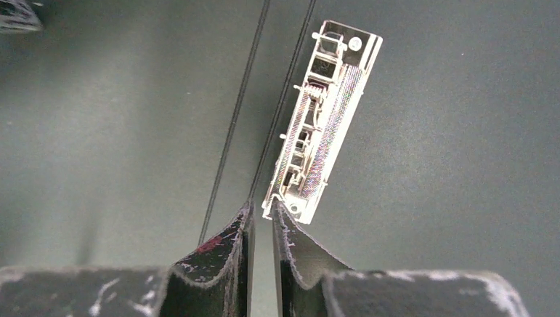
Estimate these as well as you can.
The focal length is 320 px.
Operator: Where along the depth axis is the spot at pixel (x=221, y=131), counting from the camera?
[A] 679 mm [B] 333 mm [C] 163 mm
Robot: C
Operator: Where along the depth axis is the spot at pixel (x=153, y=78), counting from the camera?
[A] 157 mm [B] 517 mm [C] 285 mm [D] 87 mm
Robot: A
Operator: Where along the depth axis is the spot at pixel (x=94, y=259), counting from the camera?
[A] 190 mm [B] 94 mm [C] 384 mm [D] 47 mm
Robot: A
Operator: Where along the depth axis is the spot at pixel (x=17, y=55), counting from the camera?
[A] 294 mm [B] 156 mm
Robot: B
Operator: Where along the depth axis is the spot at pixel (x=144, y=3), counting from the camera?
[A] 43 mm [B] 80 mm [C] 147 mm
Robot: C
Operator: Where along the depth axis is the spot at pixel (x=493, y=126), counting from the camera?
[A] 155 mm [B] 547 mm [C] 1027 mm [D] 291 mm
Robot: A
